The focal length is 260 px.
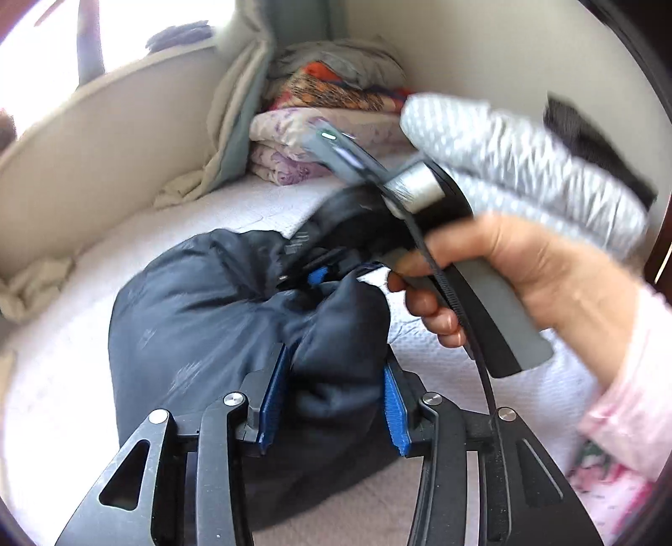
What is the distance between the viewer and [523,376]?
191 mm

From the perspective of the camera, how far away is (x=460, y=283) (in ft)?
0.420

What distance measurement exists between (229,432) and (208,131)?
3.124 feet

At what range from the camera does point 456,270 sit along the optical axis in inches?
5.11

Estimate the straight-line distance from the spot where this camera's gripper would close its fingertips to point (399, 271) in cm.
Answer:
6.3

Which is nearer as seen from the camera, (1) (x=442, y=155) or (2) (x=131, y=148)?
(1) (x=442, y=155)

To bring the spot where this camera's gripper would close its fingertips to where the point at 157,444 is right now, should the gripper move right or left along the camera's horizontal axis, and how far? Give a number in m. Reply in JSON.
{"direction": "left", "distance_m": 0.049}

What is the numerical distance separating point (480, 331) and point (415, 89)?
93.8cm

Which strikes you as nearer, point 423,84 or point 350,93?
point 350,93

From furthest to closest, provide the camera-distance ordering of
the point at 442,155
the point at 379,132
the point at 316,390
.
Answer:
the point at 379,132 > the point at 442,155 > the point at 316,390

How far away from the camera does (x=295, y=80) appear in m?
0.535

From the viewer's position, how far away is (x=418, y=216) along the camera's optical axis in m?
0.122

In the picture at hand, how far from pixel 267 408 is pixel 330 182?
58.4 centimetres

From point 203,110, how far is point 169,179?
27.1 cm

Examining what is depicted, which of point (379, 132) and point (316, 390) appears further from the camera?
point (379, 132)

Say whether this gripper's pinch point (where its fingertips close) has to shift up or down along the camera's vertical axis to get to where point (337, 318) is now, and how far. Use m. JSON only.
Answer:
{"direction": "up", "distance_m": 0.021}

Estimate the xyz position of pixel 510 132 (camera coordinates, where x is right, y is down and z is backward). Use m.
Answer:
(0.276, -0.234, -0.274)

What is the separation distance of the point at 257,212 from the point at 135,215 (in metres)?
0.569

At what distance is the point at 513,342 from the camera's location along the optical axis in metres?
0.111

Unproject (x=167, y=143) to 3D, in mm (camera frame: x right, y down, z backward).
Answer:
(-546, -482, -656)

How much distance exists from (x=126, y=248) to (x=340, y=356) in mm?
723

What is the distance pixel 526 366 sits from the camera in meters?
0.105

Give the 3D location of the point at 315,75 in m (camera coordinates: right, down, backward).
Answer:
(-0.035, -0.529, -0.496)

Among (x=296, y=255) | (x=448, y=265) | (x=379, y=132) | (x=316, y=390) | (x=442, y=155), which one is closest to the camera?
(x=316, y=390)

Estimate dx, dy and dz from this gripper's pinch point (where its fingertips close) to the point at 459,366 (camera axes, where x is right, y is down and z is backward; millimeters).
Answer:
(124, 42, -87)

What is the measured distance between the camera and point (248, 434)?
6.6 cm

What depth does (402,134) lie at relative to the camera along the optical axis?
67.3 centimetres
